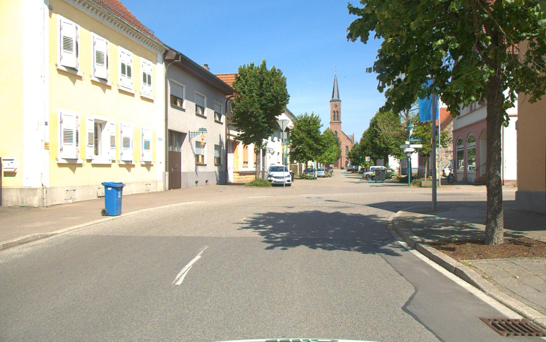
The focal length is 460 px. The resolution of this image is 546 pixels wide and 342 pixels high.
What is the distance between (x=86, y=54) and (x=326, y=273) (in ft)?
48.0

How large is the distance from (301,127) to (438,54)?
53.9m

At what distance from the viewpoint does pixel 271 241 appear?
9574 millimetres

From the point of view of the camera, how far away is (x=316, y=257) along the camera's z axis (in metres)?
7.78

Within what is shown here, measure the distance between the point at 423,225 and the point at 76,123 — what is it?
1237cm

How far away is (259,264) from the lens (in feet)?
23.4

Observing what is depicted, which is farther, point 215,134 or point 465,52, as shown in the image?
point 215,134

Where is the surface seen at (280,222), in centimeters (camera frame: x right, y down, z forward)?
(9, 139, 1239)

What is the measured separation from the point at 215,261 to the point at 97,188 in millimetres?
12371

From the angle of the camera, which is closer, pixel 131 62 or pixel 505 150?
pixel 505 150

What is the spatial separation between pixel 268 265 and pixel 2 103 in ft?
40.6

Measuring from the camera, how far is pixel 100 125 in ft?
62.6

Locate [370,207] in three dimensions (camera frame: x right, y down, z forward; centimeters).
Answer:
(332, 133, 1633)

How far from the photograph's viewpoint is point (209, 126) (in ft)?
104

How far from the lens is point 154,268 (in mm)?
6993

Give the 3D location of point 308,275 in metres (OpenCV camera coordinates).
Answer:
(0.44, 1.44, 6.49)

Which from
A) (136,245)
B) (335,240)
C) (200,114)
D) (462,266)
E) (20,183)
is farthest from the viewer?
(200,114)

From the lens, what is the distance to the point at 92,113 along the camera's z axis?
17.9 meters

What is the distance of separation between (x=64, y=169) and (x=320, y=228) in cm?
1002

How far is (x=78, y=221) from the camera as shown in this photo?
1219 centimetres

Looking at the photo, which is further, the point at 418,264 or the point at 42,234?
the point at 42,234

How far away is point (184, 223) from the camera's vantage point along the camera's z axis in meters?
12.1

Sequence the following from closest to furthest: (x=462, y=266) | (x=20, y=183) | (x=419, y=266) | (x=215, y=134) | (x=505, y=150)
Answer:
(x=462, y=266), (x=419, y=266), (x=505, y=150), (x=20, y=183), (x=215, y=134)
